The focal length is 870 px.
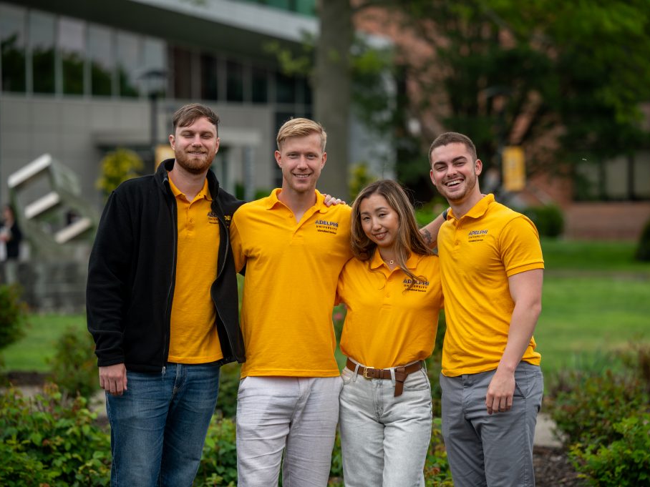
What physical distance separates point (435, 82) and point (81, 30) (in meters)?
15.5

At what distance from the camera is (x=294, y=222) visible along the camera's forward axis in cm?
410

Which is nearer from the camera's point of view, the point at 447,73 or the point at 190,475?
the point at 190,475

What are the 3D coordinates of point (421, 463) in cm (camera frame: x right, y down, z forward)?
(43, 98, 390)

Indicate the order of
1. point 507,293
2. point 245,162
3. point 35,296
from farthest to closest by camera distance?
1. point 245,162
2. point 35,296
3. point 507,293

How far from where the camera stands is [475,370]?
3778 mm

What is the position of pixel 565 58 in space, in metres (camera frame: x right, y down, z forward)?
(8.38, -6.45, 30.22)

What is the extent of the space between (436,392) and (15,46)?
3346 centimetres

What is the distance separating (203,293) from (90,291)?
1.63 ft

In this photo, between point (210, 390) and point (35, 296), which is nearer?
point (210, 390)

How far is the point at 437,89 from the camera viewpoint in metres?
32.4

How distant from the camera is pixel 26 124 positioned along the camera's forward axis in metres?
36.2

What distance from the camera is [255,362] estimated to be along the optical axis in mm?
4005

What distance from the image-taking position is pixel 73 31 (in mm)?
36942

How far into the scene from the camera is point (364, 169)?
1349 inches

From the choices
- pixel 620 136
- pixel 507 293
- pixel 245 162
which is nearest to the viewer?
pixel 507 293

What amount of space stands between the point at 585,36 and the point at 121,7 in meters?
22.8

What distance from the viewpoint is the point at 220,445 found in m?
5.30

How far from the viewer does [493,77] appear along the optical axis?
102 ft

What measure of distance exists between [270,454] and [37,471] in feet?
5.04

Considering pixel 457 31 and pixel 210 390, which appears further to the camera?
pixel 457 31

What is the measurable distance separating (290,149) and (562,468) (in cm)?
340

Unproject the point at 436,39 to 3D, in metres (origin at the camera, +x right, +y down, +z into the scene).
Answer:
(4.23, -7.76, 33.10)
